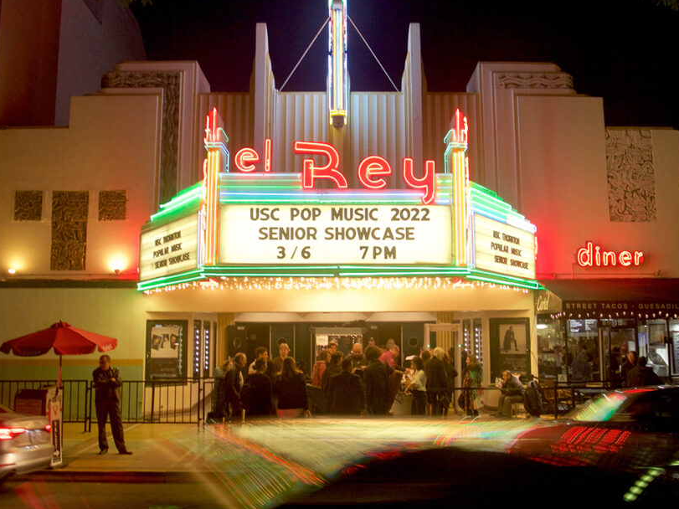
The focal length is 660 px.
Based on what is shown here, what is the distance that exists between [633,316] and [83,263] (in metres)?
13.0

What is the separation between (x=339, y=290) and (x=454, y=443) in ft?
40.8

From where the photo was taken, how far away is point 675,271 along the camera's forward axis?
16.7m

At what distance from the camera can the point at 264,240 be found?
1290 centimetres

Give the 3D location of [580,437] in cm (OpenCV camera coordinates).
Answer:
(283, 216, 774)

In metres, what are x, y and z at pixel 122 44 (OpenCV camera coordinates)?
(-7.61, -7.32, 23.53)

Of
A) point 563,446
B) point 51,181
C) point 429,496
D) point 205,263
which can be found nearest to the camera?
point 429,496

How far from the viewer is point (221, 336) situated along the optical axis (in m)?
18.3

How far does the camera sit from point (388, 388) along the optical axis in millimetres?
13051

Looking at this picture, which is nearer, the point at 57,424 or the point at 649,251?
the point at 57,424

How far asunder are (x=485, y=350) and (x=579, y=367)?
2.39 m

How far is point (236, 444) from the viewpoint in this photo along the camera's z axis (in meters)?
5.47

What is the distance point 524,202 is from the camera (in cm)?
1701

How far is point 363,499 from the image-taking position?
142 inches

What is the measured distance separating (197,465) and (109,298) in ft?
22.5

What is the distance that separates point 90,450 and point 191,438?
2330 mm

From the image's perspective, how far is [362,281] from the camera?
49.8 feet

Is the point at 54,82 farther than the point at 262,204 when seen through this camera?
Yes

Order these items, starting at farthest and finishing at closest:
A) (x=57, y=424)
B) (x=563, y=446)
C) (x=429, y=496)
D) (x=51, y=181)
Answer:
(x=51, y=181), (x=57, y=424), (x=563, y=446), (x=429, y=496)

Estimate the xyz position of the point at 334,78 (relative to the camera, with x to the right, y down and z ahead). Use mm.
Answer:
(-124, -4135, 15872)

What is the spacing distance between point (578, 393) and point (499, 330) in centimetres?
249

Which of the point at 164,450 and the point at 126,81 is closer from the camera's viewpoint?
the point at 164,450

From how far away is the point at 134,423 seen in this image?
15267mm
